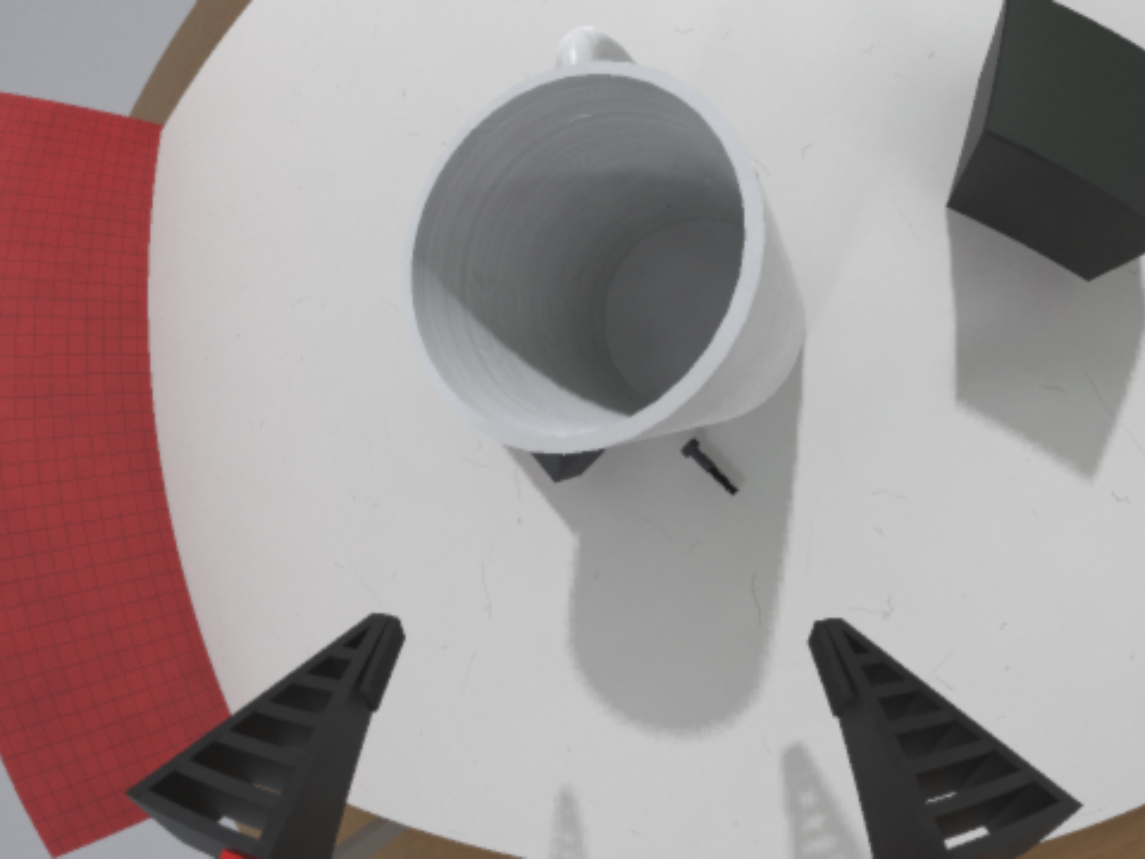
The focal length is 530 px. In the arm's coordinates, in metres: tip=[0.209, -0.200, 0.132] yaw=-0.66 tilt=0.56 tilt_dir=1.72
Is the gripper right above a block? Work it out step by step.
Block: at (1069, 141)
Spot straight below the gripper: (706, 538)
Error right in the image ≈ 0.108 m
Error up in the image ≈ 0.113 m
Image right, in the arm's axes = (cos(yaw), sin(yaw)) = (cos(-0.66), sin(-0.66)) = (0.790, -0.613)
Image up, in the arm's axes = (-sin(yaw), cos(yaw)) = (0.613, 0.790)
Move = error right × image right + error up × image up = 0.108 × (0.790, -0.613) + 0.113 × (0.613, 0.790) = (0.155, 0.023) m
Target = tip + move = (0.209, -0.200) + (0.155, 0.023) = (0.364, -0.177) m
Distance to move = √(0.155² + 0.023²) = 0.157 m
Lined up (within 0.02 m)? 0.157 ≥ 0.02, so no
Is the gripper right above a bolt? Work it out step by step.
Bolt: at (707, 466)
Spot straight below the gripper: (706, 538)
Error right in the image ≈ 0.000 m
Error up in the image ≈ 0.026 m
Image right, in the arm's axes = (cos(yaw), sin(yaw)) = (cos(-0.66), sin(-0.66)) = (0.790, -0.613)
Image up, in the arm's axes = (-sin(yaw), cos(yaw)) = (0.613, 0.790)
Move = error right × image right + error up × image up = 0.000 × (0.790, -0.613) + 0.026 × (0.613, 0.790) = (0.016, 0.021) m
Target = tip + move = (0.209, -0.200) + (0.016, 0.021) = (0.225, -0.179) m
Distance to move = √(0.016² + 0.021²) = 0.026 m
Lined up (within 0.02 m)? 0.026 ≥ 0.02, so no
